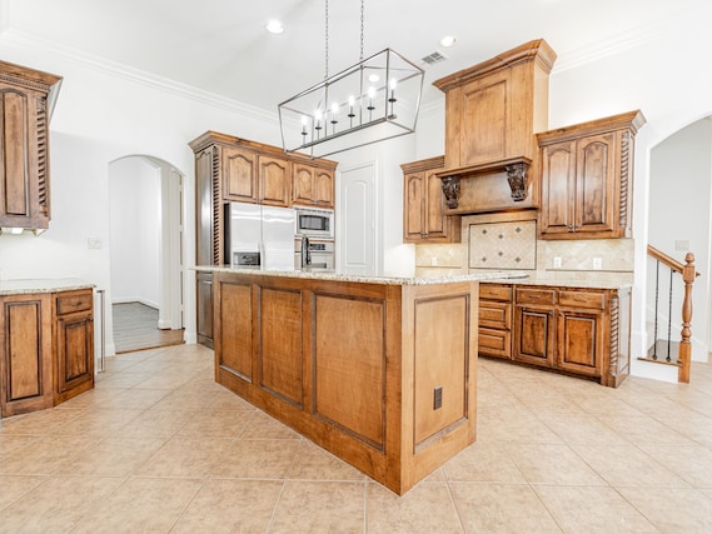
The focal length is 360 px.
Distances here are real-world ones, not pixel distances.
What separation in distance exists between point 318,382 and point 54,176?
3683 mm

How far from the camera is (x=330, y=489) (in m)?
1.75

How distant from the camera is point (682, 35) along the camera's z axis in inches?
128

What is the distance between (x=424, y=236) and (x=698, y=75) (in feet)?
9.99

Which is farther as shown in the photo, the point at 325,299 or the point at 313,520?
the point at 325,299

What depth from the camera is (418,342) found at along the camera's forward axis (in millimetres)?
1754

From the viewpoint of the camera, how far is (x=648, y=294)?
14.6 ft

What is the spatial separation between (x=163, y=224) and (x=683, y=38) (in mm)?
6693

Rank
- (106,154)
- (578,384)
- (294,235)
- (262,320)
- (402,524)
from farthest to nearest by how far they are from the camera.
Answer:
(294,235) > (106,154) > (578,384) > (262,320) > (402,524)

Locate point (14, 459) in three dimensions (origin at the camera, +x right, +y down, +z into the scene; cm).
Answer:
(-189, 107, 202)

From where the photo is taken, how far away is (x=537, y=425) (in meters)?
2.42

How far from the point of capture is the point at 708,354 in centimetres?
418

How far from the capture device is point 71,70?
3870mm

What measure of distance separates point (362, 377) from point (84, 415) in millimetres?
2130

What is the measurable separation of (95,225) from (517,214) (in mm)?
4774

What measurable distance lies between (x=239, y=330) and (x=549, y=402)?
98.9 inches

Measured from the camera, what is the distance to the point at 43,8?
3.17 meters

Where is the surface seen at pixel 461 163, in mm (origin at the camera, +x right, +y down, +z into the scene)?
(1217, -1197, 4164)

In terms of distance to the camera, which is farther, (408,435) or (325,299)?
(325,299)

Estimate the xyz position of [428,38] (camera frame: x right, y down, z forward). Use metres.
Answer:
(0.73, -2.29, 3.61)

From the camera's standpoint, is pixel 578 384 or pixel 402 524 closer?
pixel 402 524

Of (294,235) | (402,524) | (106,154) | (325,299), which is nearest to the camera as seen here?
(402,524)

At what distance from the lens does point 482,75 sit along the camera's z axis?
395cm
